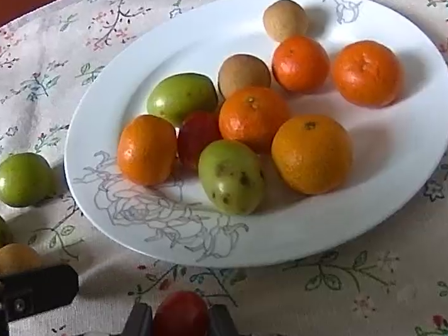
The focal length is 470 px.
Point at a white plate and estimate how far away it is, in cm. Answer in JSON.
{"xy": [170, 223], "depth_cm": 20.1}
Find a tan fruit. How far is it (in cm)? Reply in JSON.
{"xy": [285, 19], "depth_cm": 24.8}
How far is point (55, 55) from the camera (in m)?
0.355
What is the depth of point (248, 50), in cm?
27.1
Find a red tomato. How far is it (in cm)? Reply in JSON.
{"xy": [181, 317], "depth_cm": 13.4}
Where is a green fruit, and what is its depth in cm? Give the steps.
Pixel: (230, 172)
Edges: (221, 140), (242, 214)
Size in the image = sqrt((242 - 221)^2 + (214 - 140)^2) = 77 px
True size: about 3.2 cm
Depth = focal length * true size / size in the image = 470 * 3.2 / 77 = 19.5 cm
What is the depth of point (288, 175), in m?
0.184
